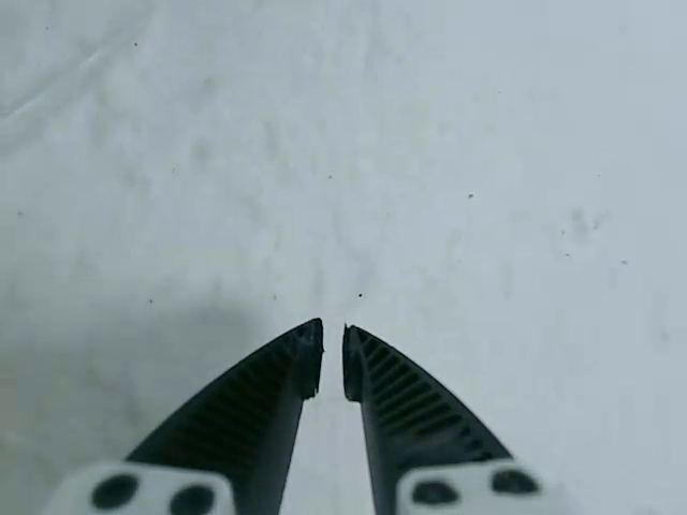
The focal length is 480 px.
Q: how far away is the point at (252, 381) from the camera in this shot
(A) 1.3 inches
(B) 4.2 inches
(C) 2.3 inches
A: (B)
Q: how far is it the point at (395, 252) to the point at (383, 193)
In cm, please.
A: 2.4 centimetres
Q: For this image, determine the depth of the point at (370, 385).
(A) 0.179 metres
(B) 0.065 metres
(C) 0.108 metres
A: (C)
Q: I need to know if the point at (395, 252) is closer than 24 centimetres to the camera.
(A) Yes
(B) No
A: (A)
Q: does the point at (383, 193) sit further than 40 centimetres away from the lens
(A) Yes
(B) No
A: (B)
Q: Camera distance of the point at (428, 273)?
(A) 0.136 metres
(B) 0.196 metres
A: (B)
